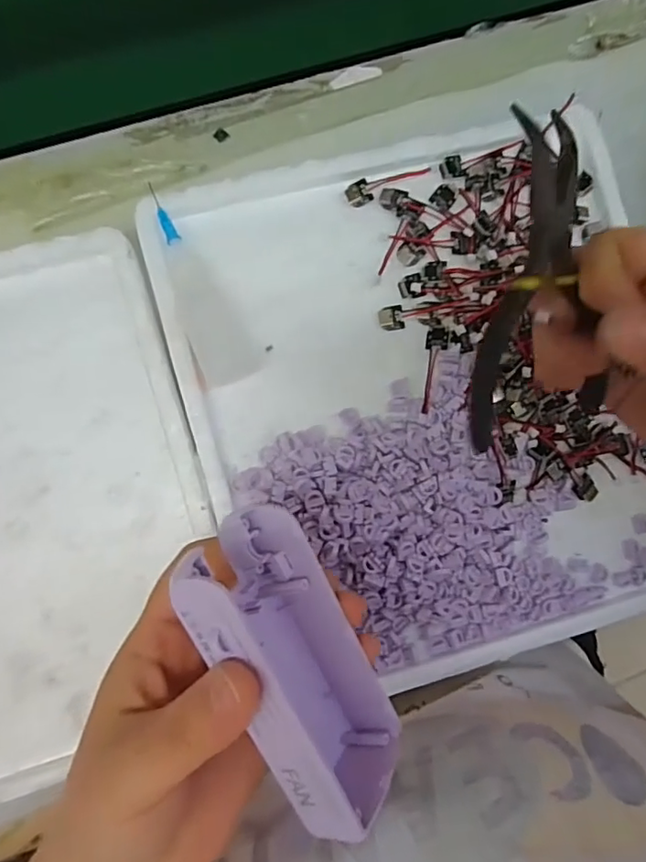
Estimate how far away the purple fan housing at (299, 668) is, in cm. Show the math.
Endpoints: (187, 553), (361, 841)
Actual size: about 11.6 cm
Size in the image = sqrt((361 - 187)^2 + (841 - 553)^2) = 336 px
Focal length: about 550 px
Distance = focal length * actual size / size in the image = 550 * 11.6 / 336 = 19.0 cm
